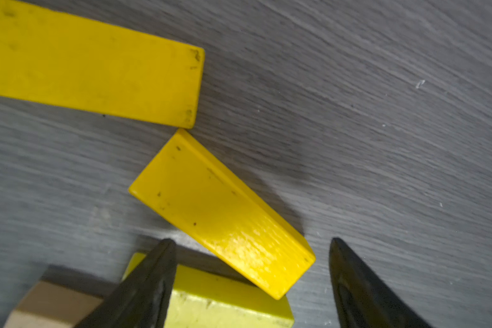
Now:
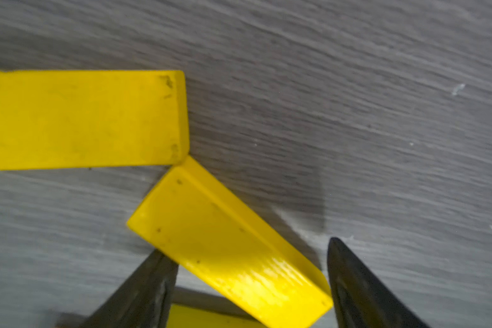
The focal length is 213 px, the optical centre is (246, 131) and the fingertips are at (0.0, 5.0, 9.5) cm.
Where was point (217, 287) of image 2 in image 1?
[210, 248]
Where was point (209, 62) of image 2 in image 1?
[227, 32]
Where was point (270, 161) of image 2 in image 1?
[269, 127]
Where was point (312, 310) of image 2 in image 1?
[296, 267]
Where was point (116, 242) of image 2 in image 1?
[118, 192]
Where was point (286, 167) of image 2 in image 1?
[282, 134]
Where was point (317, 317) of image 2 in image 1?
[301, 273]
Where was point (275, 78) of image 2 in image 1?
[281, 54]
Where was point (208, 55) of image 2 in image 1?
[226, 25]
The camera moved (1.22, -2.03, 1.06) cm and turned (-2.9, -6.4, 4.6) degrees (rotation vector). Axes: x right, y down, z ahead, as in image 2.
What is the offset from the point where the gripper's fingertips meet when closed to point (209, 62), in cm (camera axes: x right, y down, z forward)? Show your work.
Match in image 1: (227, 32)
Lens distortion: small, but non-square pixels can throw off triangulation
Depth ~ 7.9 cm
Right of the camera ~ -1.4 cm
Down from the camera ~ -2.4 cm
Offset = (right, down, depth) - fingertips = (-1.4, -2.4, 7.9) - (0.0, 5.0, 9.5) = (-1.4, -7.4, -1.6) cm
Between the fingers? no
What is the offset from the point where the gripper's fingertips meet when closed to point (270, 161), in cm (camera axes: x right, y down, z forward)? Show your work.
Match in image 1: (269, 127)
Lens distortion: small
With the camera's turn undone = (269, 127) rotated by (2.9, 6.4, -4.6) degrees = (293, 113)
Shift in y = 113 - 161 = -48 px
Pixels from centre = 113 - 131 = -18 px
Depth = (focal length * move down - pixels from centre * move ahead) / shift = (213 * (-2.03) - (-18) * 1.06) / (-48) = (-432.39 - (-19.08)) / (-48) = -413.31 / (-48) = 8.6 cm
Right of the camera = (x - centre x) * depth / focal length = (270 - 246) * 8.6 / 213 = 1.0 cm
Down from the camera = (y - centre y) * depth / focal length = (161 - 131) * 8.6 / 213 = 1.2 cm
Offset = (right, down, depth) - fingertips = (1.0, 1.2, 8.6) - (0.0, 5.0, 9.5) = (1.0, -3.8, -0.9) cm
Between the fingers? no
